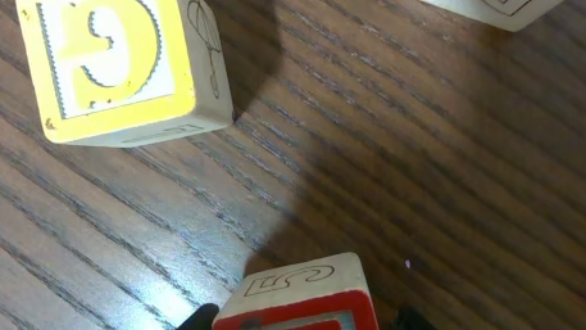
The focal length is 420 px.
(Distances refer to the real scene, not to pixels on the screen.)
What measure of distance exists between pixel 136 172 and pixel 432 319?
84 mm

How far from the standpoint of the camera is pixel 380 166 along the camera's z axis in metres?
0.102

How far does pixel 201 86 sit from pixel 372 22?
47 millimetres

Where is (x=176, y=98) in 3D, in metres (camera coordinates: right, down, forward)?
(-0.021, -0.012, 0.076)

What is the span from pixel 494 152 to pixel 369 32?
0.137ft

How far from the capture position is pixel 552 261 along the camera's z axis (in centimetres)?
9.8

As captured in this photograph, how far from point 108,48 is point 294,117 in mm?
44

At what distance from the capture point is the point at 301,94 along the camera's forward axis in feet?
0.341

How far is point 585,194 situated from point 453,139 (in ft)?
0.112

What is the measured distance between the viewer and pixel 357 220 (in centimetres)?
10.3

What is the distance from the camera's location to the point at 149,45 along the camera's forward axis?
7.6cm

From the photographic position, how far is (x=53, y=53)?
78 millimetres

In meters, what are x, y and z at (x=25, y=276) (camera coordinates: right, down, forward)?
(-0.072, 0.030, 0.112)

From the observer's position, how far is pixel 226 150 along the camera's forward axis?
10.6 centimetres

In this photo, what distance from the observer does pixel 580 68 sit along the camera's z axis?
0.097m

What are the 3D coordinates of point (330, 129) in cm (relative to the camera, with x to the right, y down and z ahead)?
(0.9, -0.9, 10.3)

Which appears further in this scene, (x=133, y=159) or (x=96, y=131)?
(x=133, y=159)

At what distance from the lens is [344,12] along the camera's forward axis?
0.103m

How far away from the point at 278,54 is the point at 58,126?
0.052 metres

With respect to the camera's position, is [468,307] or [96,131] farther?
[468,307]

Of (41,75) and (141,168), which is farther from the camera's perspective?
(141,168)
